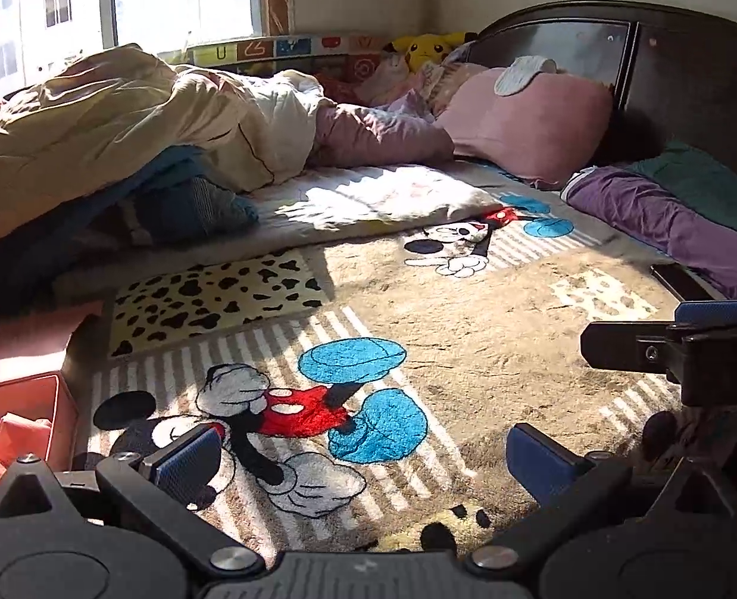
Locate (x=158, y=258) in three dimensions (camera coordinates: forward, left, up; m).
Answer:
(0.694, 0.355, 0.072)

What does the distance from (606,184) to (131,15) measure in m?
1.91

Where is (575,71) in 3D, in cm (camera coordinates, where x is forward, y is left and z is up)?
(117.5, -65.6, 73.1)

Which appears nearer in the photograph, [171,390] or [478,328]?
[171,390]

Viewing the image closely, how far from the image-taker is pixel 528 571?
5.3 cm

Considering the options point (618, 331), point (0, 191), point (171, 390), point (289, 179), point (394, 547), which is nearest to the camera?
point (618, 331)

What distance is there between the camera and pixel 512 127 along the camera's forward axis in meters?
1.08

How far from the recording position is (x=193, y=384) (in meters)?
0.45

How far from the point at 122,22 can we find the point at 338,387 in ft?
6.32

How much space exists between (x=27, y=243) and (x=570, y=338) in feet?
2.66

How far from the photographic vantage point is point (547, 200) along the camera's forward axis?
0.92m

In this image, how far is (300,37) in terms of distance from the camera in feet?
5.57

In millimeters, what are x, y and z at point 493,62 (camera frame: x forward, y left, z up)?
(1465, -469, 898)

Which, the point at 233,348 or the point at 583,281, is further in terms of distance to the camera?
the point at 583,281

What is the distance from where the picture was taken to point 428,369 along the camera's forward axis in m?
0.47

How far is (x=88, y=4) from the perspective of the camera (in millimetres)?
1316

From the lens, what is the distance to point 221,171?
0.95 metres

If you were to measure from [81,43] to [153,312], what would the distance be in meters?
1.68

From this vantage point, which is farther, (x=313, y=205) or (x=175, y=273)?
(x=313, y=205)

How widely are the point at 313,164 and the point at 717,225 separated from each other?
0.97m

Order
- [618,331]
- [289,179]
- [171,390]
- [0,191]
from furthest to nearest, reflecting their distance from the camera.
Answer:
[289,179] → [0,191] → [171,390] → [618,331]

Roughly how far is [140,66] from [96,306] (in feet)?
1.57

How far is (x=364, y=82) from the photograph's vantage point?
1911 mm
